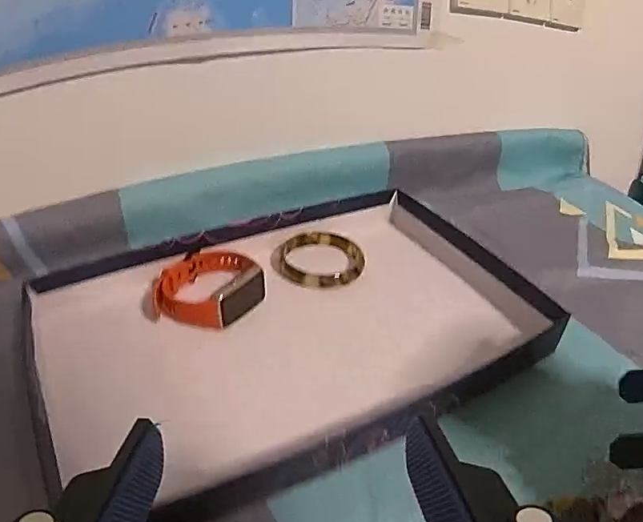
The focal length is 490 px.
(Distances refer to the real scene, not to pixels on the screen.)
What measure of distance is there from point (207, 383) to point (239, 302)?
58 millimetres

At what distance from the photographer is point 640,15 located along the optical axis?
0.619 m

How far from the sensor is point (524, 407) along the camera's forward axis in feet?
0.841

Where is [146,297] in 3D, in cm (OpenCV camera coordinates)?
(-11.6, 2.3, 31.2)

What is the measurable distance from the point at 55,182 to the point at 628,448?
1.311ft

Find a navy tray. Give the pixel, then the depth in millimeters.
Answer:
(488,271), 337 millimeters

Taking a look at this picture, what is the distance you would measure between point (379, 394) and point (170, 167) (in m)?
0.245

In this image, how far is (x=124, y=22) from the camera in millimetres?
309

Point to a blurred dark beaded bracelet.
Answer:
(612, 503)

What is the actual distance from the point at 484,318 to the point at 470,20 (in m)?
0.333

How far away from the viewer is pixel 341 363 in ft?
0.908

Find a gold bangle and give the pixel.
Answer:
(320,261)

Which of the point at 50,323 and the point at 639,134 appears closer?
the point at 50,323

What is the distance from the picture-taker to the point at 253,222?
1.148 feet

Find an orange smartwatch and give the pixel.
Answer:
(212, 291)

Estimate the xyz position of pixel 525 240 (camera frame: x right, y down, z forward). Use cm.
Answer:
(18.2, -2.0, 41.4)

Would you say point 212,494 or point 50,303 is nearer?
point 212,494

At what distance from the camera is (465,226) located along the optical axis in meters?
0.424

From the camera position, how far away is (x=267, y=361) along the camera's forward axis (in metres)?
0.275

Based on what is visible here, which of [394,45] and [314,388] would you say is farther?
[394,45]

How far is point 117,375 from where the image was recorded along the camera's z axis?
254mm
